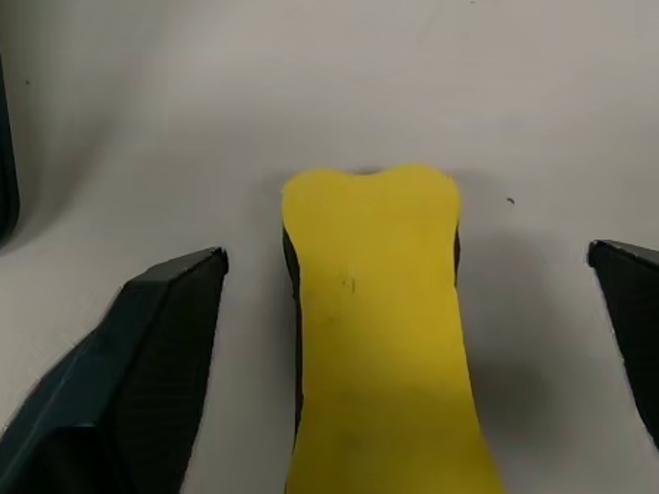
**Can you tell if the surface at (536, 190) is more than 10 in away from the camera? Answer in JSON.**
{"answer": false}

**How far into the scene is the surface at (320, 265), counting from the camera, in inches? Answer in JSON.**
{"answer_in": 4.3}

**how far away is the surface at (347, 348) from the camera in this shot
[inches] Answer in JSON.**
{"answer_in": 4.1}

